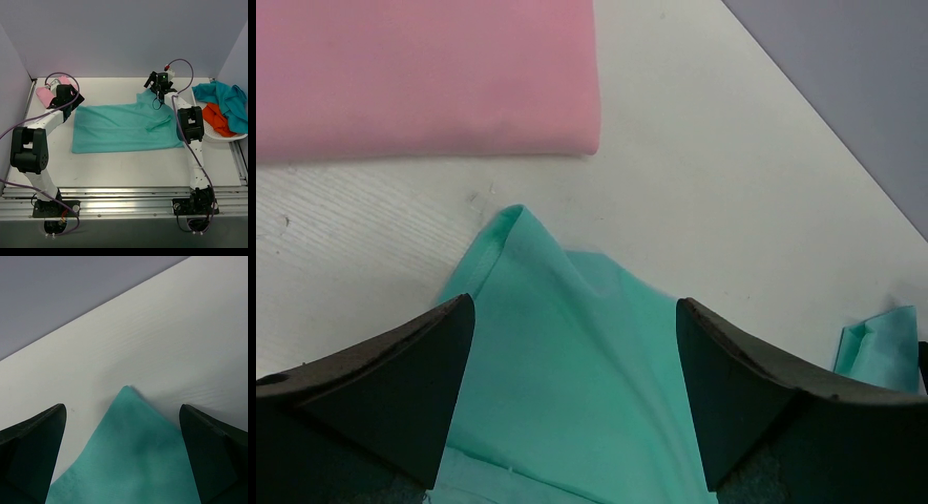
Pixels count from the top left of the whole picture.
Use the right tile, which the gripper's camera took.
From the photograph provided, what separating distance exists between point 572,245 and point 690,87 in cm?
15.5

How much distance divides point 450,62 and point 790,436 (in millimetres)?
212

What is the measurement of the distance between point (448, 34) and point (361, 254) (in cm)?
11.9

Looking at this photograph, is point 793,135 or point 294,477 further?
point 793,135

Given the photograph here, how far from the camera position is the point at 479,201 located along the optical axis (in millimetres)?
238

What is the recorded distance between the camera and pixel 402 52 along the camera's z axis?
0.193 meters

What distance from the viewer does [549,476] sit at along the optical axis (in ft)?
0.821

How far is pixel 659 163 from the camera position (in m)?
0.298

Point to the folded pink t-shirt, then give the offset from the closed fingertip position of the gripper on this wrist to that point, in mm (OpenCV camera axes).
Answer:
(414, 72), offset (-79, -105, 46)

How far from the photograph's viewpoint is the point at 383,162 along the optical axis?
0.704 feet

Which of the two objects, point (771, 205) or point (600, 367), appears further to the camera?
point (771, 205)

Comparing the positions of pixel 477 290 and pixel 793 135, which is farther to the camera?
pixel 793 135

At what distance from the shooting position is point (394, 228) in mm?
217

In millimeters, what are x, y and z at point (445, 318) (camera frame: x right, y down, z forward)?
(-42, 18, 119)

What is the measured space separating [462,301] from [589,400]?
0.518ft

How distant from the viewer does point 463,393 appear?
0.757 feet

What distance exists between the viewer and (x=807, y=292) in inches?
14.77

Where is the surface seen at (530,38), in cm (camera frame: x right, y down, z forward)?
(-3.2, -11.8, 22.3)
